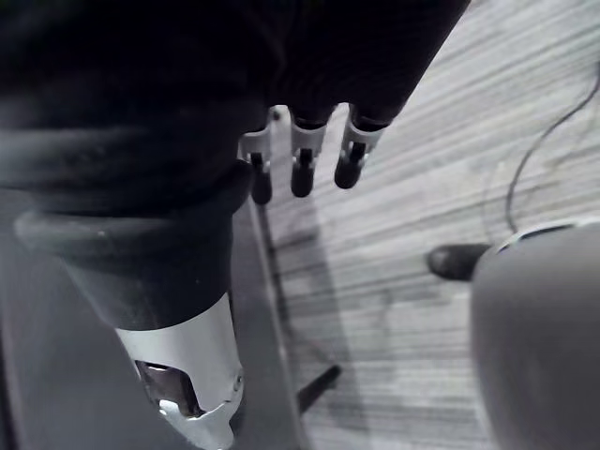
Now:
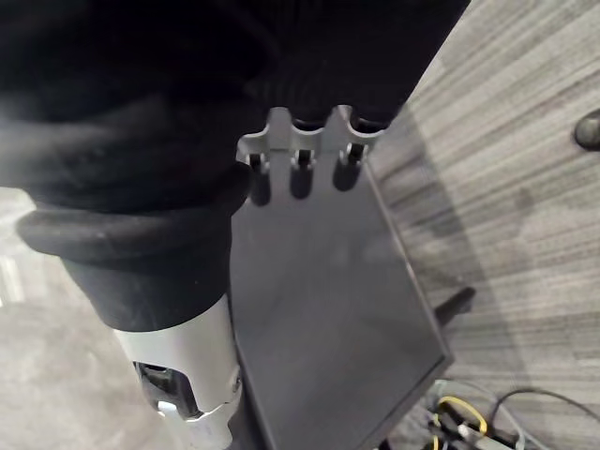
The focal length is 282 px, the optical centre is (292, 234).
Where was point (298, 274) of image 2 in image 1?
hidden
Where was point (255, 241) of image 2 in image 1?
[101, 333]
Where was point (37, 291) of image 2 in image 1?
out of view
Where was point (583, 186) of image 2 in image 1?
[429, 297]
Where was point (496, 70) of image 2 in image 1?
[380, 186]
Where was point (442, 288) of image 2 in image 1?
[316, 361]
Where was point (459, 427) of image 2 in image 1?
out of view
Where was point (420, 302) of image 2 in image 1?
[286, 388]
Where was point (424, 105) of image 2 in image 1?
[323, 195]
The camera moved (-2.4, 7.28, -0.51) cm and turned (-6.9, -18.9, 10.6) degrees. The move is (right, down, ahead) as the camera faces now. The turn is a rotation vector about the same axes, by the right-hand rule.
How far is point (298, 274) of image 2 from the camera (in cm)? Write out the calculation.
Same point in image 1: hidden, so can't triangulate
Estimated depth ~ 33.5 cm
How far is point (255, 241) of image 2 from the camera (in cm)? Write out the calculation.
Same point in image 1: (101, 333)
Lens distortion: small
Without the rotation = (101, 333) rotated by (6.9, 18.9, -10.6) degrees = (233, 306)
Parallax in y = 306 - 241 = 65 px
Pixels from centre = 306 - 234 = 72 px
Depth = (focal length * move down - pixels from centre * move ahead) / parallax = (282 * 7.28 - 72 * (-0.51)) / 65 = (2052.96 - (-36.72)) / 65 = 2089.68 / 65 = 32.1 cm
